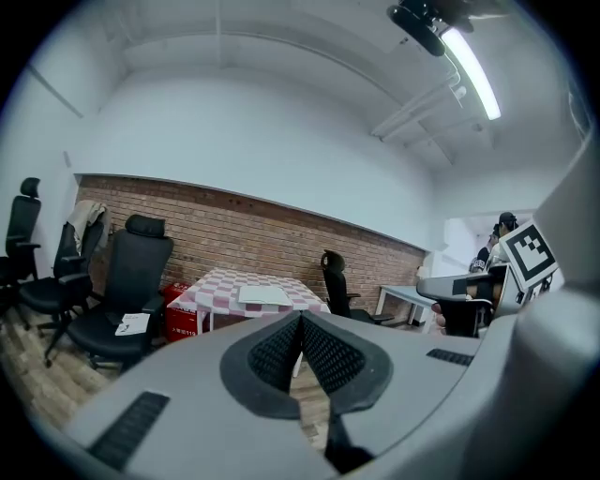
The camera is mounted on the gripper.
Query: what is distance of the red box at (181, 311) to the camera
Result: From where the picture was taken, the red box at (181, 311) is about 88.8 centimetres away.
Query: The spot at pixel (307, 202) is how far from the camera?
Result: Seen from the camera, the spot at pixel (307, 202) lies at a depth of 129.1 centimetres.
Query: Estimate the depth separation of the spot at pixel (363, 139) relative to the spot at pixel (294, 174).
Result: In this image, the spot at pixel (363, 139) is behind the spot at pixel (294, 174) by roughly 26.9 centimetres.
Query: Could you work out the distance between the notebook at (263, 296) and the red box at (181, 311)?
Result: Going straight from the notebook at (263, 296) to the red box at (181, 311) covers 82.5 centimetres.
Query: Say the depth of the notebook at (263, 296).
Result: The distance between the lens and the notebook at (263, 296) is 74.8 centimetres.
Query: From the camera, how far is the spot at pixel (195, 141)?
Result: In camera coordinates, the spot at pixel (195, 141) has a depth of 95.0 centimetres.
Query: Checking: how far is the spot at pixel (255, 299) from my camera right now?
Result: From where the picture was taken, the spot at pixel (255, 299) is about 68.8 centimetres away.
